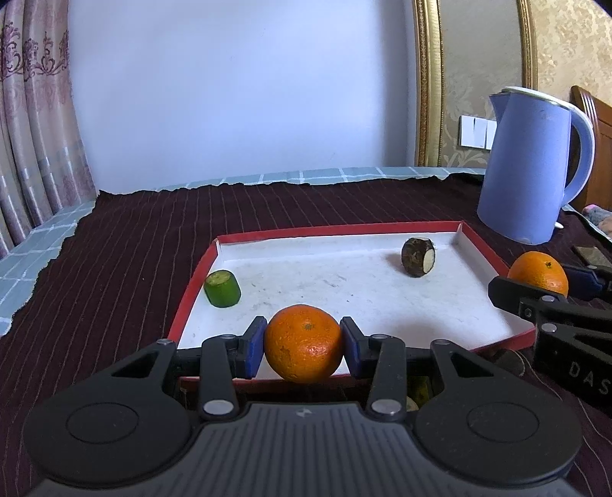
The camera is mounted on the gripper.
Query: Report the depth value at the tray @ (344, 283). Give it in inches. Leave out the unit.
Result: 11.7
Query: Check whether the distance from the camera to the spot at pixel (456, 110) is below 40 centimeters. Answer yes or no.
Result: no
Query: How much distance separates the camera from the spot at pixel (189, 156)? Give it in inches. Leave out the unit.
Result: 34.6
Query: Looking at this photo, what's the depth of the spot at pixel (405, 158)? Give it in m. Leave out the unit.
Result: 0.835
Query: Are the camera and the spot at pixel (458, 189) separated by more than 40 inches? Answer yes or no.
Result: no
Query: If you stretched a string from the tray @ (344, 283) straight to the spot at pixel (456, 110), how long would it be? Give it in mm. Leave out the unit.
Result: 666
